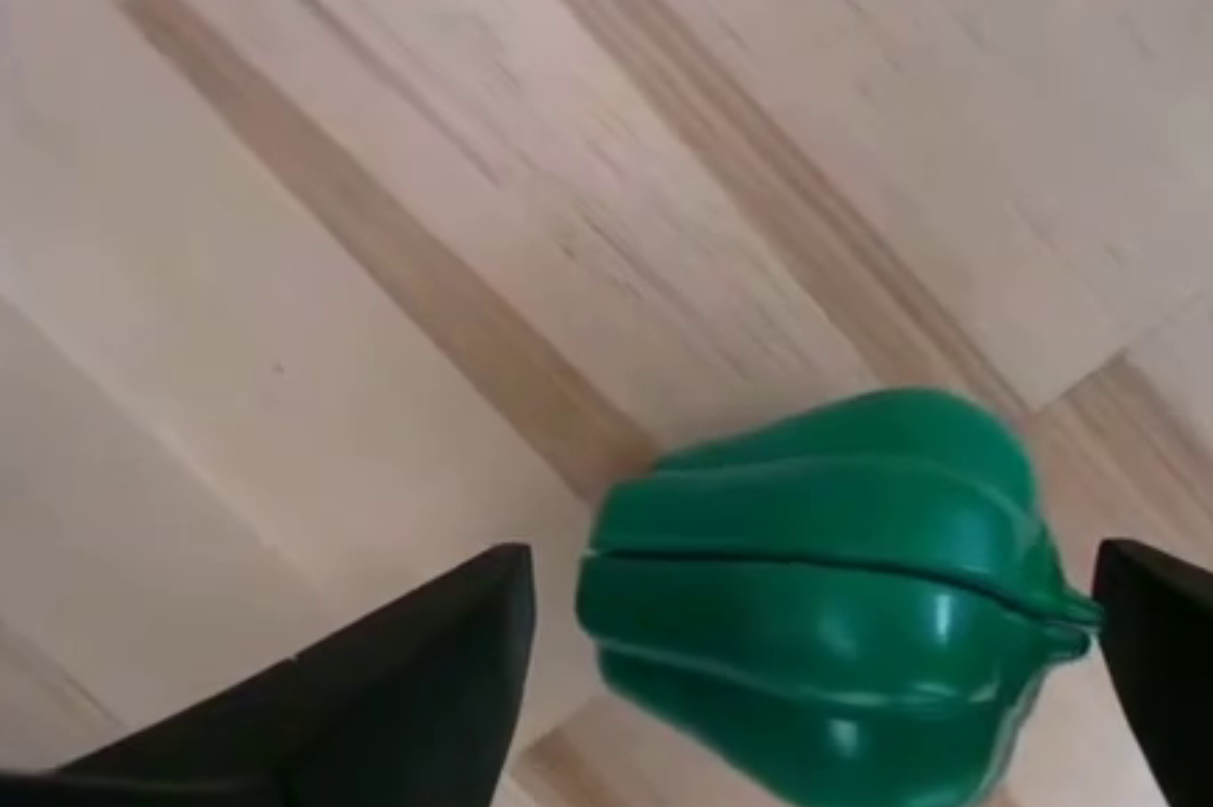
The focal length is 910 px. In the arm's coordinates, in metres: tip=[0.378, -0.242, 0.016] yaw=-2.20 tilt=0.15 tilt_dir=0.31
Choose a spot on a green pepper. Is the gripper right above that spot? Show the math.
Green pepper: pixel (830, 608)
Going straight down, the gripper lands at: (830, 580)
Error right in the picture ~ 0.000 m
Error up in the picture ~ 0.007 m, after correcting for the viewing angle (in raw pixels, the point is below the landing spot)
Picture right, in the arm's axes = (cos(yaw), sin(yaw)) = (cos(-2.20), sin(-2.20)) = (-0.589, -0.808)
Picture up, in the arm's axes = (-sin(yaw), cos(yaw)) = (0.808, -0.589)
Move = error right * picture right + error up * picture up = 0.000 * (-0.589, -0.808) + 0.007 * (0.808, -0.589) = (0.006, -0.004) m
New position = tip + move = (0.378, -0.242) + (0.006, -0.004) = (0.384, -0.246) m
Length of the move = sqrt(0.006**2 + (-0.004)**2) = 0.007 m
Lined up (within 0.02 m)? 0.007 < 0.02, so yes
